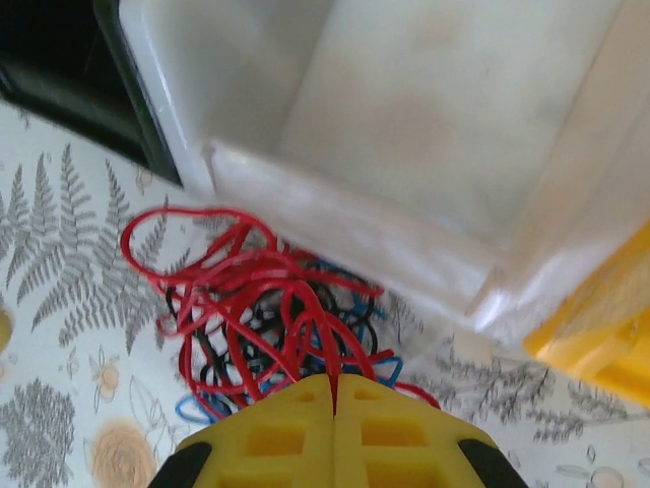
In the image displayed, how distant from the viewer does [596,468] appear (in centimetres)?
13.0

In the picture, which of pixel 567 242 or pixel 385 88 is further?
pixel 385 88

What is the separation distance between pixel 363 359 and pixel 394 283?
0.03 metres

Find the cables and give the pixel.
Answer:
(255,305)

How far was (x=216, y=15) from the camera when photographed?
4.35 inches

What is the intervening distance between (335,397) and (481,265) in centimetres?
5.1

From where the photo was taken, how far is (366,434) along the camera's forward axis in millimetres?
72

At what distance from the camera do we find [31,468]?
21.0 cm

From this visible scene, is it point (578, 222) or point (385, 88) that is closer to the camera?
point (578, 222)

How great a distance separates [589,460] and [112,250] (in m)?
0.22

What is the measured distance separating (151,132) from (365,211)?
0.240 ft

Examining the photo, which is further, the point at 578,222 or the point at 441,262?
the point at 441,262

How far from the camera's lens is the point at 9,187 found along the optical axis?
0.729ft

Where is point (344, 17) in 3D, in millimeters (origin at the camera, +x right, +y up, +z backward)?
(7, 91, -159)

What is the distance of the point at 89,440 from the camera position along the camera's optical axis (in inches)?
7.80

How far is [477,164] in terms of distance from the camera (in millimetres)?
144

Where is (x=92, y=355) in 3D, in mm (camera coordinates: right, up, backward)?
(-119, -57, -199)

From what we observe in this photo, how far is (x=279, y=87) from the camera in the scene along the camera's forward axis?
0.15 metres
